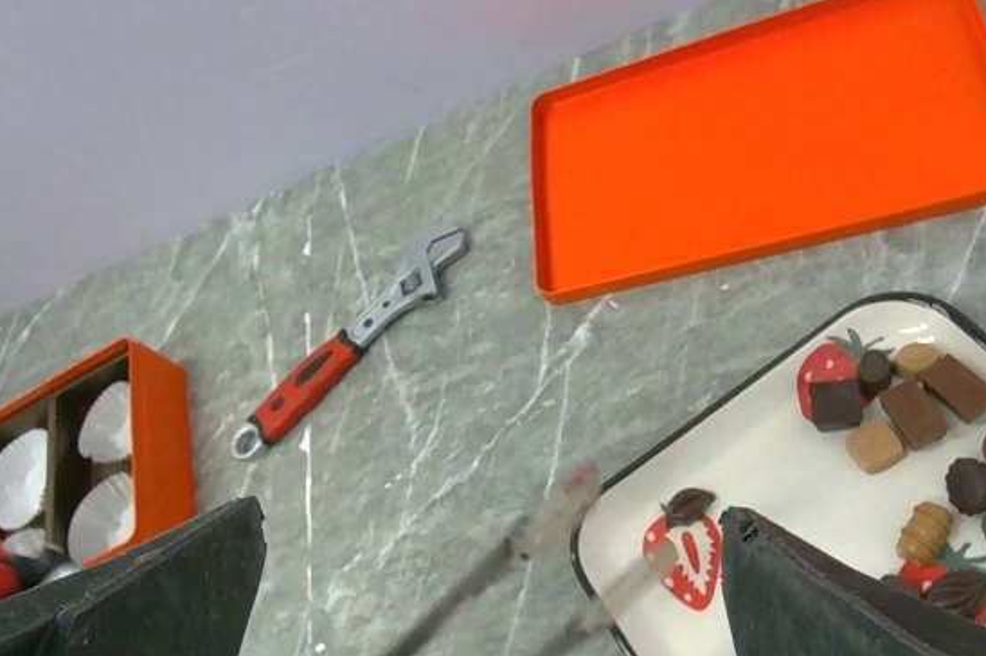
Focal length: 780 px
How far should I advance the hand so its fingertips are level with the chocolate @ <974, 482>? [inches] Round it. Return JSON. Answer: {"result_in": 6}
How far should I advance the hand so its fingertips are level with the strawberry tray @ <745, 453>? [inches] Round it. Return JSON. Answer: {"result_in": 8}
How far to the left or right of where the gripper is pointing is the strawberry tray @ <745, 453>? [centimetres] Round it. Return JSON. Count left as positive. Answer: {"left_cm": -14}
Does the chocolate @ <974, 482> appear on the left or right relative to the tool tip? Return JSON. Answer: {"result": "right"}
